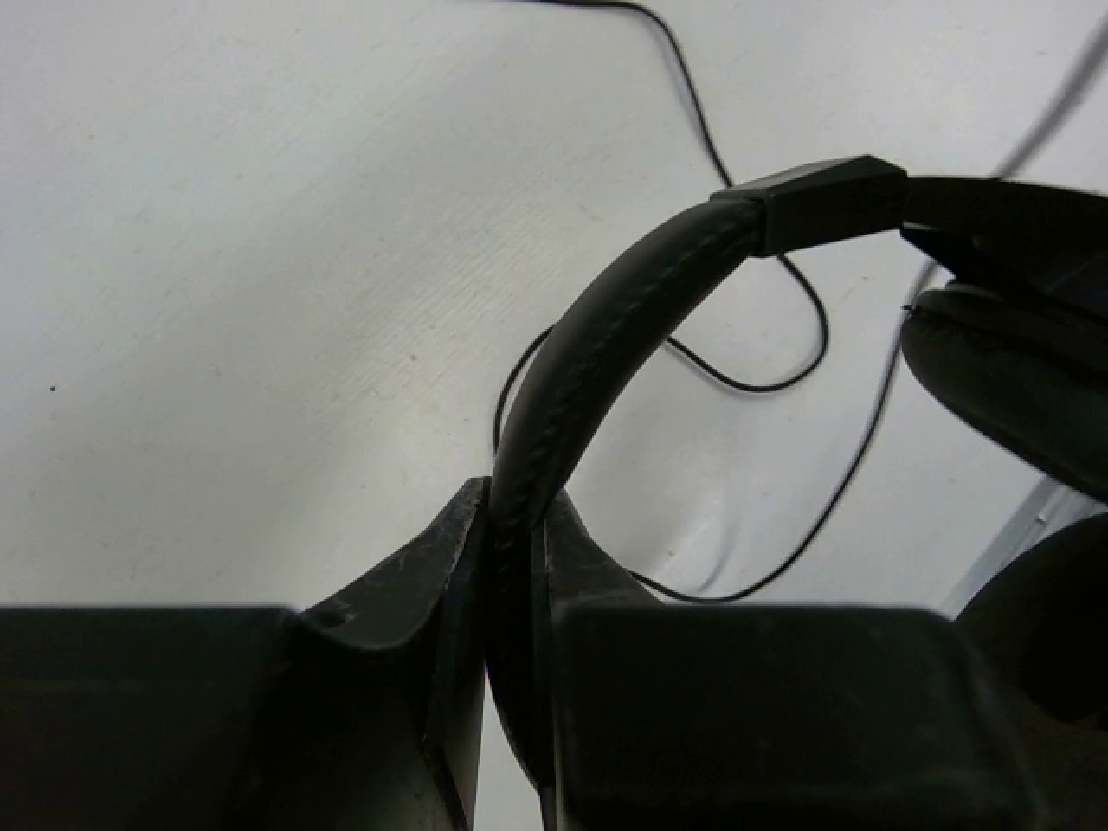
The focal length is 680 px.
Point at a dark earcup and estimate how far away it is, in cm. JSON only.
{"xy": [1017, 371], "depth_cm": 11.5}
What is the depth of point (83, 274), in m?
0.301
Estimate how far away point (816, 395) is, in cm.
36.2
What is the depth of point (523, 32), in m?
0.345
